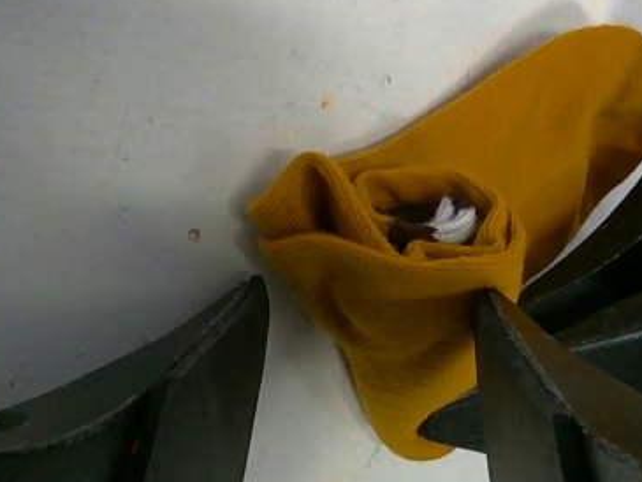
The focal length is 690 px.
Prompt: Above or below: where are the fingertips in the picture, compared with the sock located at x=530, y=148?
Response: Below

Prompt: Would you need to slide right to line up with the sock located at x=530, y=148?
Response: Yes

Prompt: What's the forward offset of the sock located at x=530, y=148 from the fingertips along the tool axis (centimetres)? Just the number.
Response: 7.4

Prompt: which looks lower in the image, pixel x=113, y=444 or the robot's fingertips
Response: Pixel x=113, y=444

